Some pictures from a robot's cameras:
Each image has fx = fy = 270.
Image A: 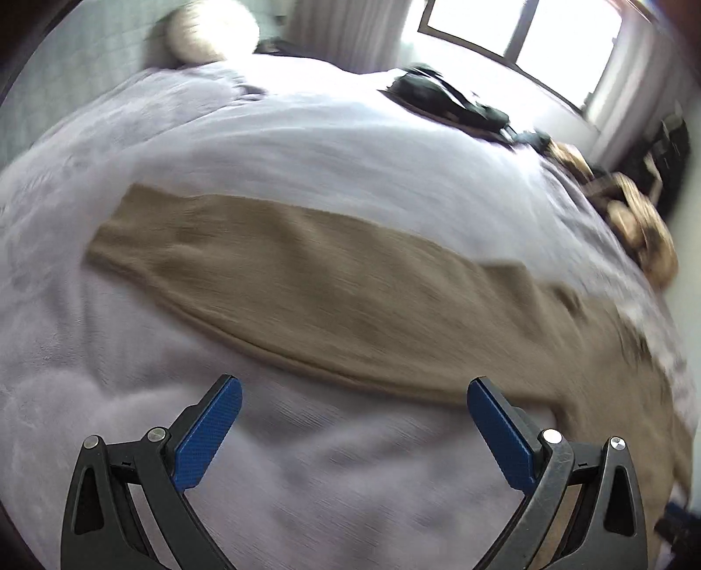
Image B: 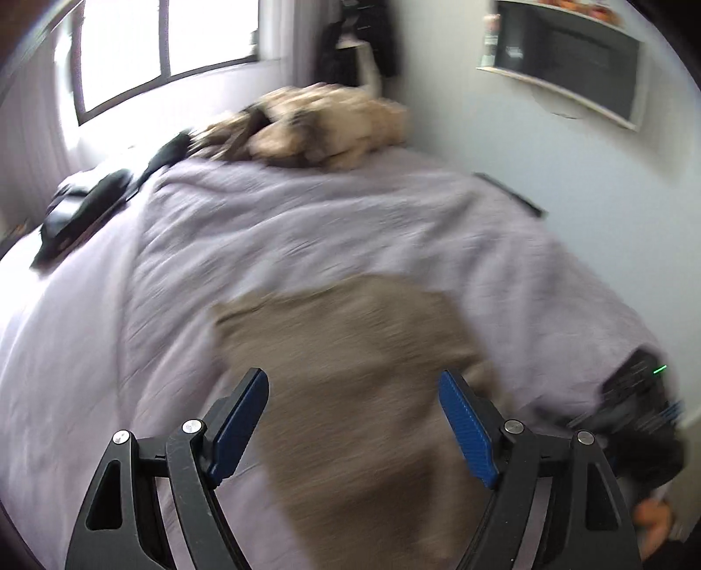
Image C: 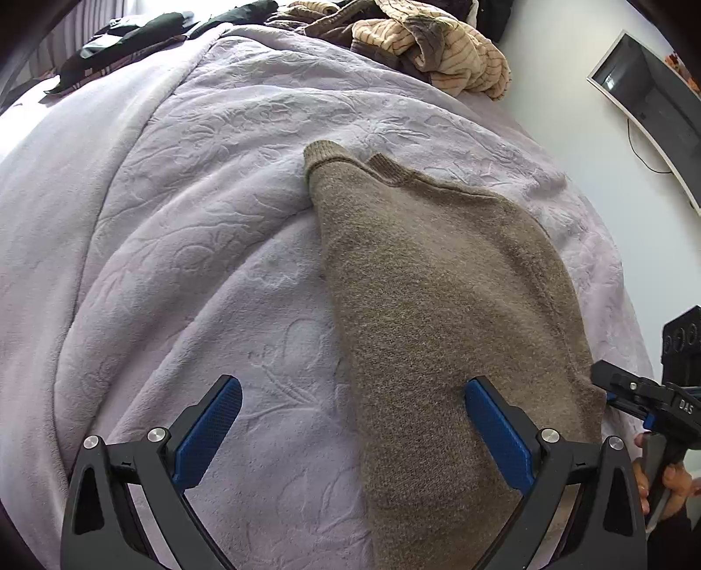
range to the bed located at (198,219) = 14.2 centimetres
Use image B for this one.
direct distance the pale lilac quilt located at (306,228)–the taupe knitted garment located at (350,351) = 19.0 centimetres
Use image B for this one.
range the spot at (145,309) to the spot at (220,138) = 61.3 centimetres
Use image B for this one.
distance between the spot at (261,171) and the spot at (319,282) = 36.0 centimetres
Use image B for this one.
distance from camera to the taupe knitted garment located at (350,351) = 25.0 centimetres
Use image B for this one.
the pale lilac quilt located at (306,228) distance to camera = 35.7 centimetres
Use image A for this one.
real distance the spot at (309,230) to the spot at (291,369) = 9.4 centimetres
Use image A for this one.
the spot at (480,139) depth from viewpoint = 49.7 centimetres
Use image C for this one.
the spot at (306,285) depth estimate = 15.6 centimetres
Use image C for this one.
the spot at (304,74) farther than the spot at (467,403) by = 15.4 centimetres
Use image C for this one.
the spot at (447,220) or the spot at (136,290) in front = the spot at (136,290)
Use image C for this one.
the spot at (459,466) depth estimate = 9.0 centimetres
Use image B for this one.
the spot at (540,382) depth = 22.4 centimetres
